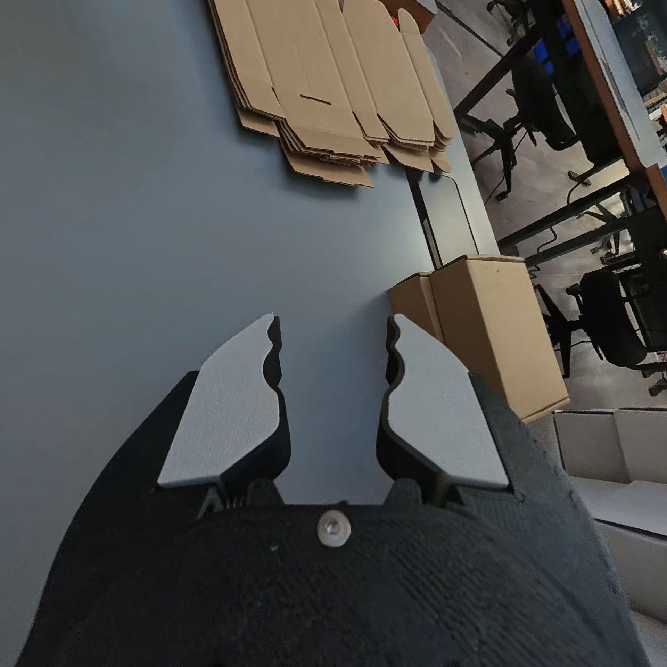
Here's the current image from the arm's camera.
What's the distance to pixel column 358, row 45 from the camera position (centimetres)? Answer in JSON.
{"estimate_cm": 36.2}
I'd like the distance from the camera to pixel column 476, row 246. Give it in centimetres. Answer in JSON.
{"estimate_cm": 42.6}
How far away from the viewer does pixel column 559, row 377 sit (centimetres)? Answer in JSON.
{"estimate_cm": 28.0}
how much further is pixel column 440, row 63 than pixel column 35, row 266 from the cam
Give it in centimetres. Answer in JSON.
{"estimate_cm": 203.2}
Estimate how far from the lens pixel column 116, row 386 is. Give it in centimetres. Answer in JSON.
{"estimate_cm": 17.3}
I want to know how far pixel column 116, row 386 is from pixel column 339, row 311. Give it in centimetres. Answer in JSON.
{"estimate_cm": 17.9}
the depth at pixel column 339, row 311 (centimetres)? Answer in JSON.
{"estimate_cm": 27.1}
Straight-line distance, pixel column 559, row 377 to pixel column 440, row 63 (centimetres)? Answer in JSON.
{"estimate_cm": 295.9}
